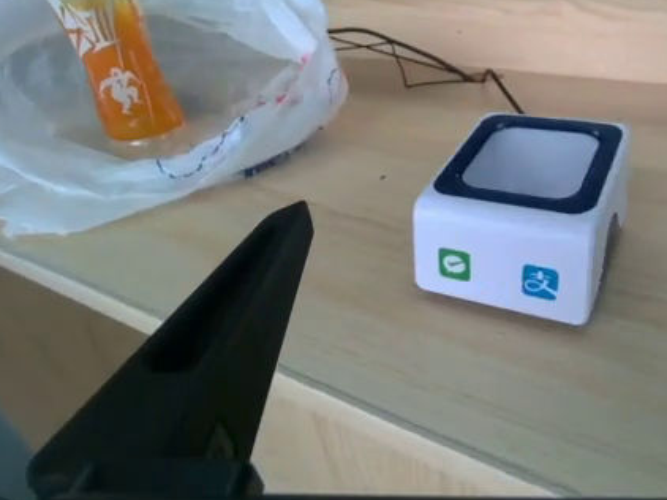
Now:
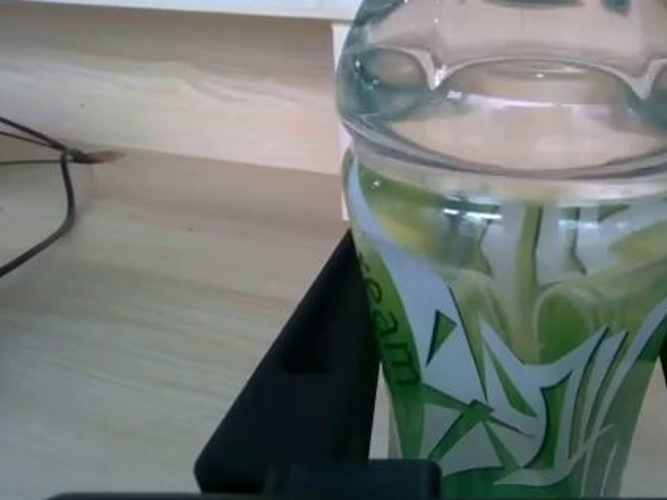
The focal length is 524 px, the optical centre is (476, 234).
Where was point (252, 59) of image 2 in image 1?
out of view
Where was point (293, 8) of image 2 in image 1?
out of view
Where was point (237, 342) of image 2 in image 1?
out of view
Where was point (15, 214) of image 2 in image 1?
hidden
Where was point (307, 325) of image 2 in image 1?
on the gripper
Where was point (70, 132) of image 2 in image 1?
[442, 57]
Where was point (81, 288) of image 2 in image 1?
hidden
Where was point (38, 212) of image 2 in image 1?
hidden
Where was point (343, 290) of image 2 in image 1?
on the gripper
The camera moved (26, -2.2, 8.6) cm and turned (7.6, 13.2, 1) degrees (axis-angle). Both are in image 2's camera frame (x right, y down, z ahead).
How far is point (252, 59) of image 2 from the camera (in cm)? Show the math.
In image 1: out of view, so can't triangulate
Depth ≈ 50.2 cm
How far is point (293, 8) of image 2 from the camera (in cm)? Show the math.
In image 1: out of view, so can't triangulate
Depth ≈ 37.2 cm
